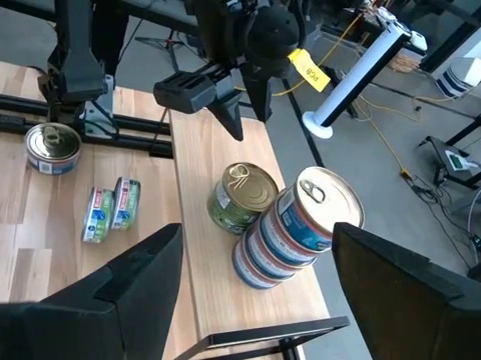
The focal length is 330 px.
[request] Any idea how wide the green-labelled tin at (x=101, y=196) is?
[reply] Measured across, the green-labelled tin at (x=101, y=196) comes to 0.034 meters.
[request] Length of the green-labelled tin at (x=101, y=196) (longest side)?
[reply] Tip to tip, the green-labelled tin at (x=101, y=196) measures about 0.081 meters.
[request] Taking depth into account, what's the distance between the lid at (x=249, y=183) and the green-labelled tin at (x=101, y=196)?
[reply] The estimated distance from the green-labelled tin at (x=101, y=196) to the lid at (x=249, y=183) is 0.221 meters.
